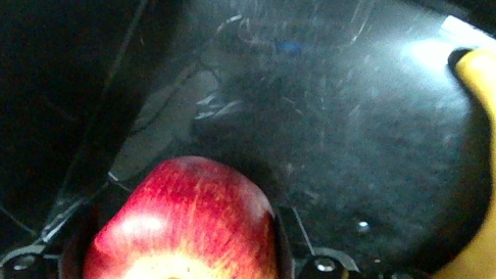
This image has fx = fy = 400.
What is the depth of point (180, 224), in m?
0.125
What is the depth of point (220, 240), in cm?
12.4
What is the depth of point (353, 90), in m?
0.186
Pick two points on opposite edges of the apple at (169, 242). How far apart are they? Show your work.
Real span ≈ 6.2 cm
Opposite edges: (92, 242), (274, 242)
Span in pixels = 274 − 92 = 182 px
